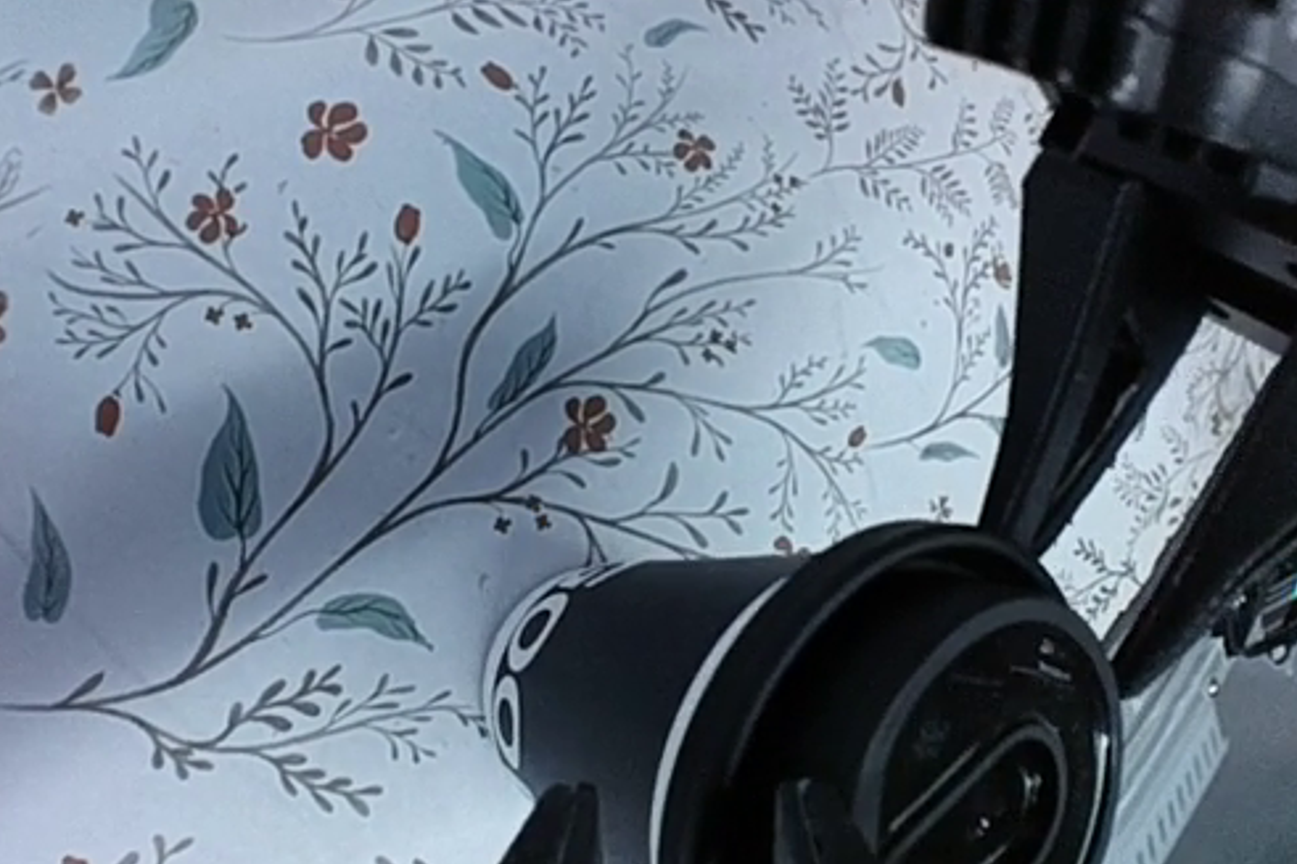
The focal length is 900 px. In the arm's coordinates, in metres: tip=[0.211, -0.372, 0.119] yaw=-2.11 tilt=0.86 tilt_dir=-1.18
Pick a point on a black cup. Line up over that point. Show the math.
Black cup: pixel (910, 667)
Spot straight below the gripper: (641, 799)
Gap right in the image ≈ 0.028 m
Gap up in the image ≈ 0.016 m
Image right, in the arm's axes = (cos(yaw), sin(yaw)) = (cos(-2.11), sin(-2.11)) = (-0.513, -0.858)
Image up, in the arm's axes = (-sin(yaw), cos(yaw)) = (0.858, -0.513)
Move = gap right * image right + gap up * image up = 0.028 * (-0.513, -0.858) + 0.016 * (0.858, -0.513) = (-0.001, -0.032) m
Target = tip + move = (0.211, -0.372) + (-0.001, -0.032) = (0.210, -0.404) m
Length of the move = sqrt((-0.001)^2 + (-0.032)^2) = 0.032 m
Lined up before the move (within 0.02 m)? 0.032 >= 0.02, so no
